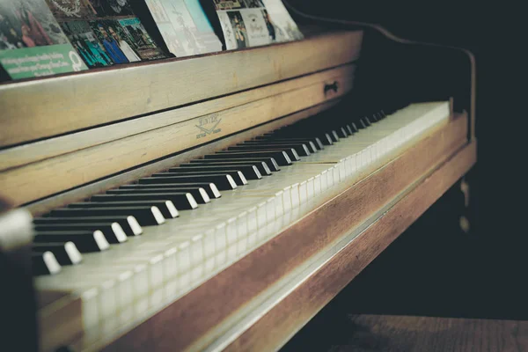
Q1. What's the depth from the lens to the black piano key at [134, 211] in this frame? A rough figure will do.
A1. 72 centimetres

